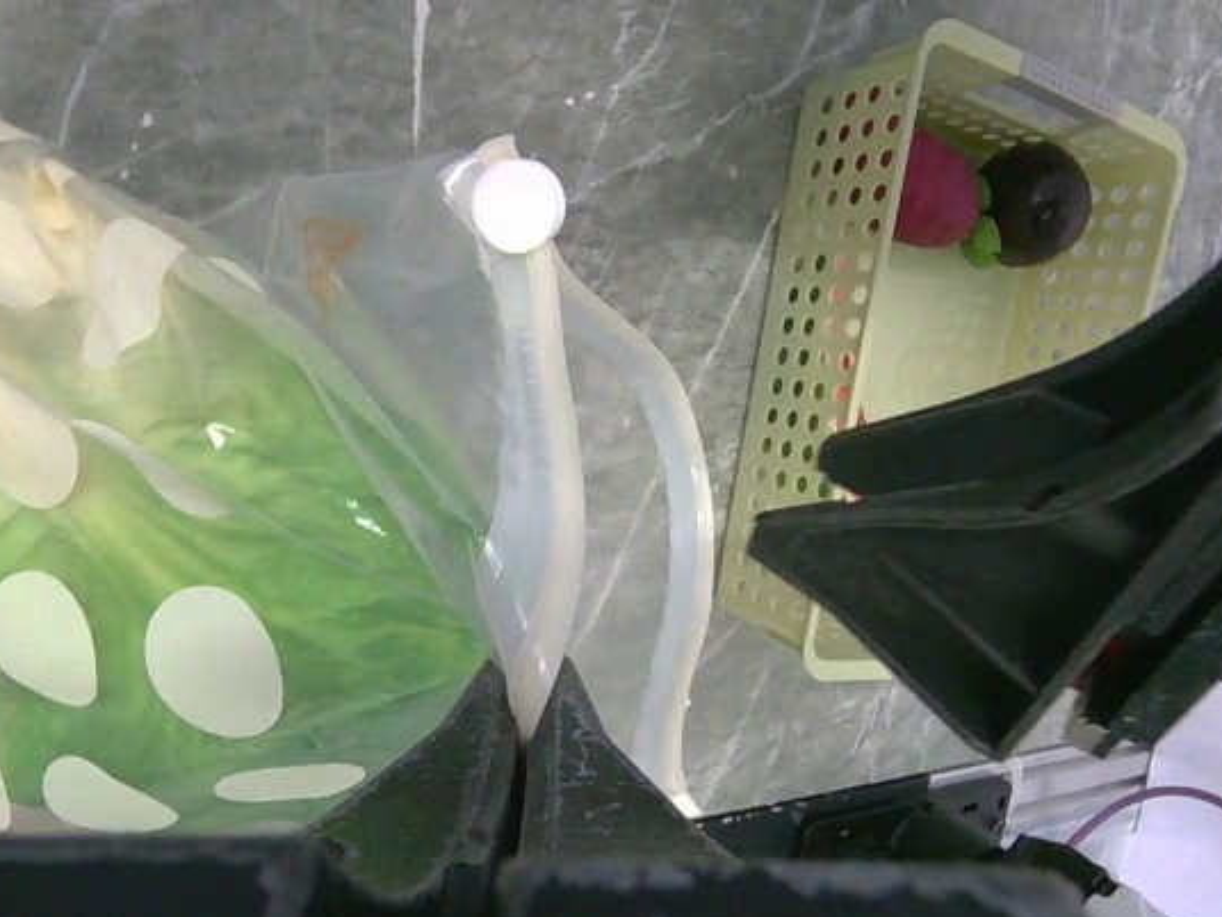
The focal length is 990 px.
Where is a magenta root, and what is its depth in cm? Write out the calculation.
Location: (938, 188)
Endpoints: (931, 248), (950, 147)
Apparent size = sqrt((950 - 931)**2 + (248 - 147)**2) = 103 px
Actual size ~ 4.9 cm
Depth = focal length * actual size / apparent size = 990 * 4.9 / 103 = 47.1 cm
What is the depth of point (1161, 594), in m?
0.19
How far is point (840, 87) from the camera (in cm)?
45.9
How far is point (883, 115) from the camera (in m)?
0.43
